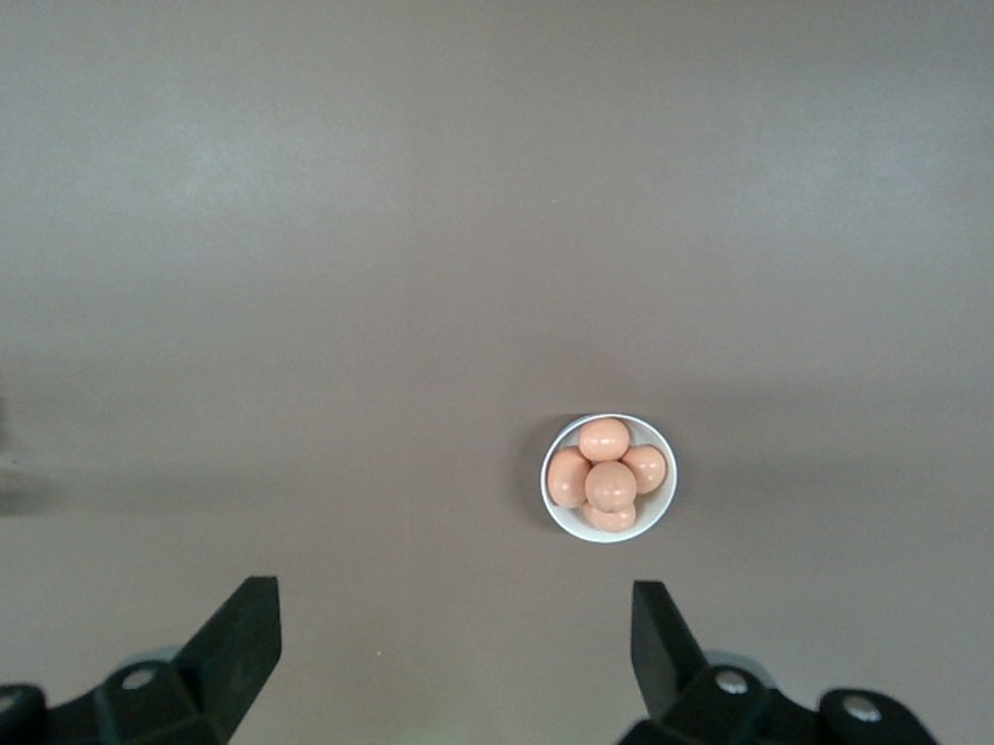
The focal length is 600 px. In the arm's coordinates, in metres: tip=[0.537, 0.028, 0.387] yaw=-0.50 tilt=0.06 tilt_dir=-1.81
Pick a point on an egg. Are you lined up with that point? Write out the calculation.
Egg: at (601, 435)
Going straight down, the gripper lands at: (477, 366)
Error right in the picture ≈ 0.105 m
Error up in the picture ≈ -0.054 m
Picture right, in the arm's axes = (cos(yaw), sin(yaw)) = (cos(-0.50), sin(-0.50)) = (0.878, -0.479)
Picture up, in the arm's axes = (-sin(yaw), cos(yaw)) = (0.479, 0.878)
Move = error right × picture right + error up × picture up = 0.105 × (0.878, -0.479) + (-0.054) × (0.479, 0.878) = (0.066, -0.098) m
Goal = tip + move = (0.537, 0.028) + (0.066, -0.098) = (0.603, -0.070) m
Distance to move = √(0.066² + (-0.098)²) = 0.118 m
Lined up (within 0.02 m)? 0.118 ≥ 0.02, so no
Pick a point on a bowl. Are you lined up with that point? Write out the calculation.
Bowl: at (649, 505)
Going straight down, the gripper lands at: (477, 366)
Error right in the picture ≈ 0.152 m
Error up in the picture ≈ -0.123 m
Picture right, in the arm's axes = (cos(yaw), sin(yaw)) = (cos(-0.50), sin(-0.50)) = (0.878, -0.479)
Picture up, in the arm's axes = (-sin(yaw), cos(yaw)) = (0.479, 0.878)
Move = error right × picture right + error up × picture up = 0.152 × (0.878, -0.479) + (-0.123) × (0.479, 0.878) = (0.075, -0.181) m
Goal = tip + move = (0.537, 0.028) + (0.075, -0.181) = (0.612, -0.153) m
Distance to move = √(0.075² + (-0.181)²) = 0.196 m
Lined up (within 0.02 m)? 0.196 ≥ 0.02, so no
